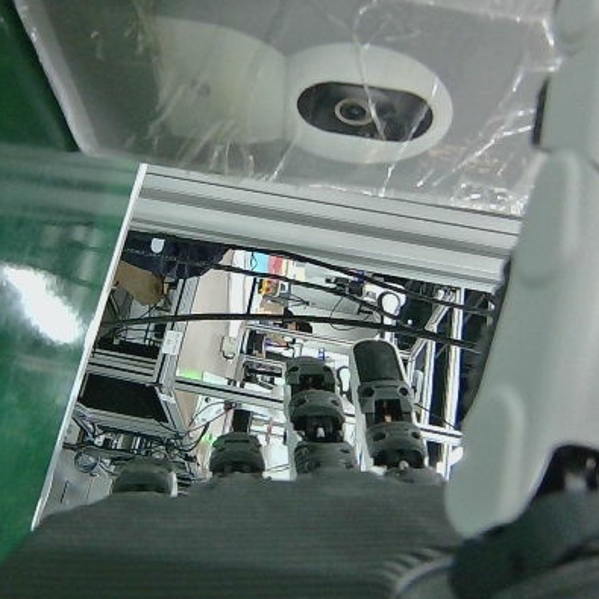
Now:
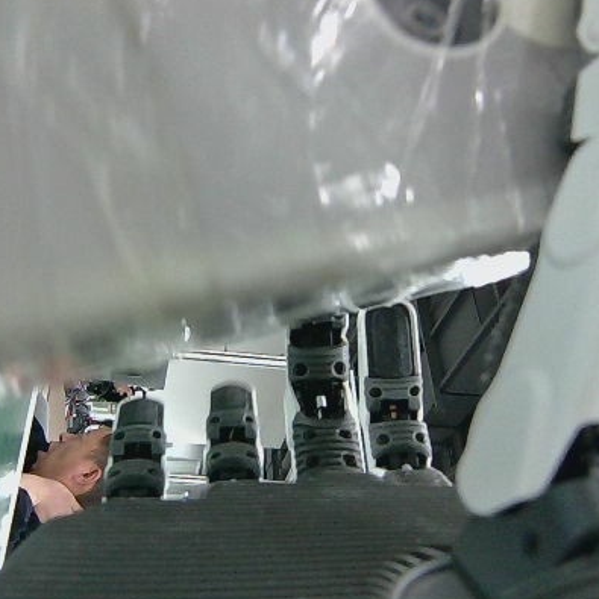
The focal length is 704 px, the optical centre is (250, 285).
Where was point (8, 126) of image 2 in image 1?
out of view
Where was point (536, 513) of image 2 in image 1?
on the gripper
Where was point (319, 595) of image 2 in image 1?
moved
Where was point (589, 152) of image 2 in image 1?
moved
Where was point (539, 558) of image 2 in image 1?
on the gripper
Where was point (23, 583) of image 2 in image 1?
on the gripper
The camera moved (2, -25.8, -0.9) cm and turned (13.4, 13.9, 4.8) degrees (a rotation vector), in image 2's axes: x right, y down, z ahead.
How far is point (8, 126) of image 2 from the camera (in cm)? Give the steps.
In image 1: out of view, so can't triangulate
Depth by eye ≈ 11.0 cm
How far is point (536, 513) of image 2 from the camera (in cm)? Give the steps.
In image 1: it moves with the camera, so can't triangulate
Depth by eye ≈ 8.8 cm
